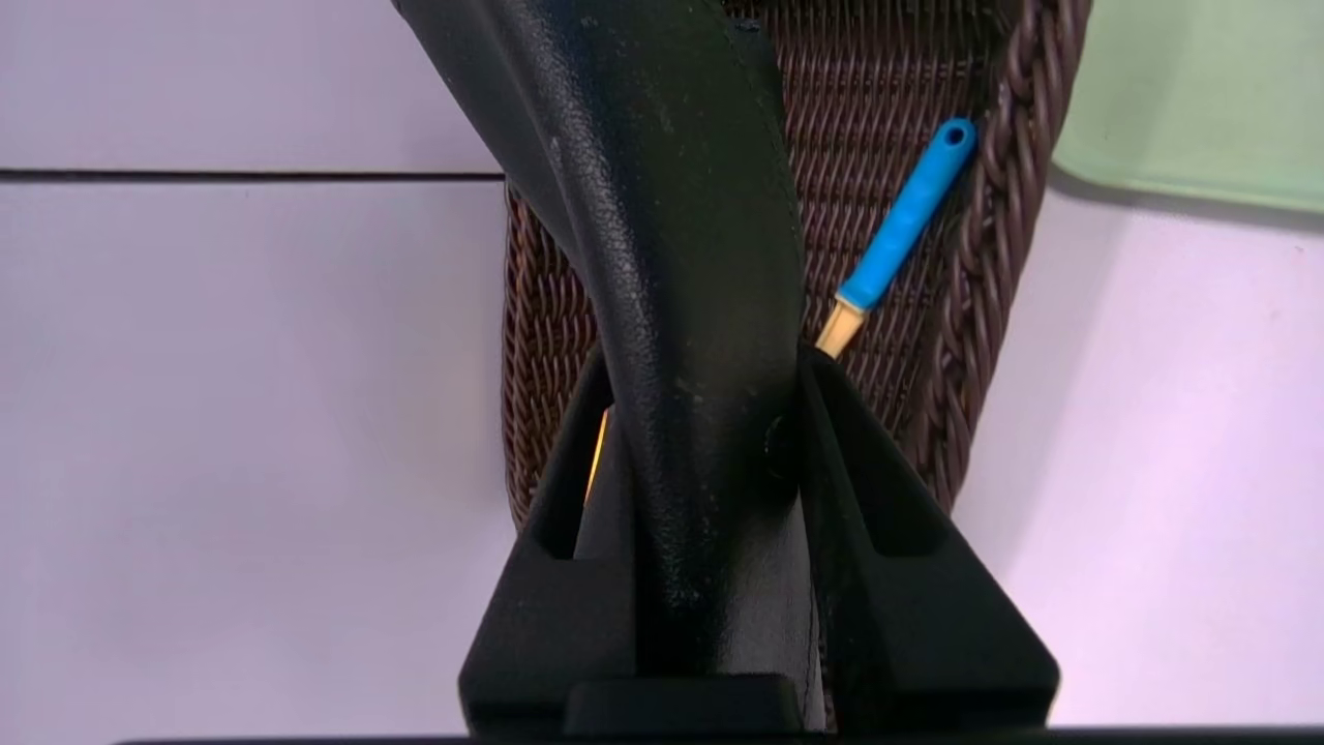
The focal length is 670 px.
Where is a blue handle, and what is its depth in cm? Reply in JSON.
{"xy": [922, 195], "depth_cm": 24.8}
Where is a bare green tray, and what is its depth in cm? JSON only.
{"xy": [1197, 101], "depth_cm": 20.9}
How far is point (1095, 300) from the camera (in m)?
0.241
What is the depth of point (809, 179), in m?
0.290
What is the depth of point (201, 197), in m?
0.204
